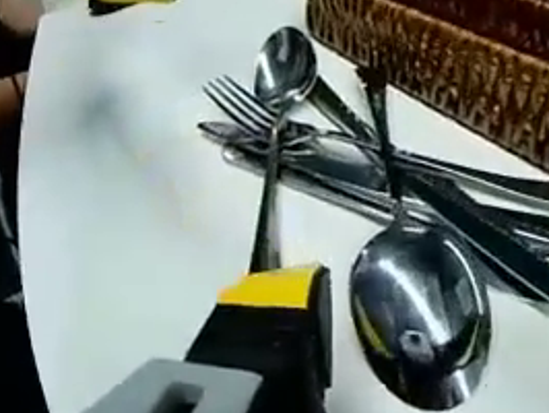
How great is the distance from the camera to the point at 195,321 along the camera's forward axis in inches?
6.49

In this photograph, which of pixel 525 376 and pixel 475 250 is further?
pixel 475 250

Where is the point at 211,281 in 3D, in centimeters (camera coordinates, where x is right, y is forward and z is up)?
(-2.7, 17.7, -3.1)

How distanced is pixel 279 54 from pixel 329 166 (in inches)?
3.66

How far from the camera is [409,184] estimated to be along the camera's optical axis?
190mm

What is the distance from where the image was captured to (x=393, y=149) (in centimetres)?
21.1

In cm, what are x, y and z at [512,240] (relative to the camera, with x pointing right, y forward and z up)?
(9.1, 15.4, -1.7)

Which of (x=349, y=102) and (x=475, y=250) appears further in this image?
(x=349, y=102)

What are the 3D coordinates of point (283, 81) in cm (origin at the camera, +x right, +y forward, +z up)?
(0.4, 25.4, 7.3)

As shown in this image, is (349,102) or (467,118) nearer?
(467,118)

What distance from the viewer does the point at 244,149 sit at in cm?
23.3

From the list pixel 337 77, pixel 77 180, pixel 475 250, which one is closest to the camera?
pixel 475 250

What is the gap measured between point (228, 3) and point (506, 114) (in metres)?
0.337

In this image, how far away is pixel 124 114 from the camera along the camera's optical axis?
285mm

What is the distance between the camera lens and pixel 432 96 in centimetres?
23.0

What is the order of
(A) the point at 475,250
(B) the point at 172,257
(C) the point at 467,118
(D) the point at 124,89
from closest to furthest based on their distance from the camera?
(A) the point at 475,250 < (B) the point at 172,257 < (C) the point at 467,118 < (D) the point at 124,89

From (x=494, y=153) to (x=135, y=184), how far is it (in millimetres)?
189

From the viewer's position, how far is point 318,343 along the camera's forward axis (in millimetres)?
94

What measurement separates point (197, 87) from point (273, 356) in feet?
0.804

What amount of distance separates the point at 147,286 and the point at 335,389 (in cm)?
8.7

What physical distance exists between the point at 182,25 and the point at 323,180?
10.63 inches

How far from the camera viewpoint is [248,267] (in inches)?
7.05

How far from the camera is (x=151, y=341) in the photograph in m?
0.160
